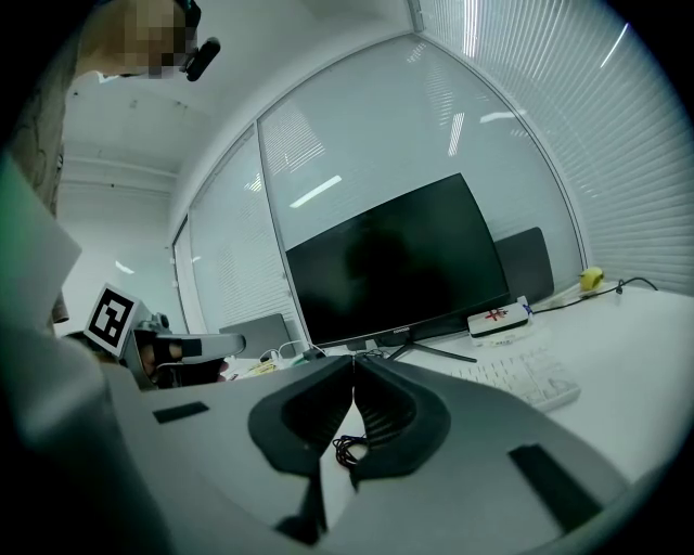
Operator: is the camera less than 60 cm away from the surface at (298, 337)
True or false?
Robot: false
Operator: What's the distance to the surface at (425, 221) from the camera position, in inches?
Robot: around 15.9 in
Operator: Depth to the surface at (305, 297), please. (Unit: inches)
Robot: around 21.6 in
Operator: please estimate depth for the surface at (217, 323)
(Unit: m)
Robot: around 1.153 m
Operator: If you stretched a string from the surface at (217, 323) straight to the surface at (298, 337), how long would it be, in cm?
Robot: around 95.7 cm
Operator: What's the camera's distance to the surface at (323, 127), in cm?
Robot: around 67.0 cm
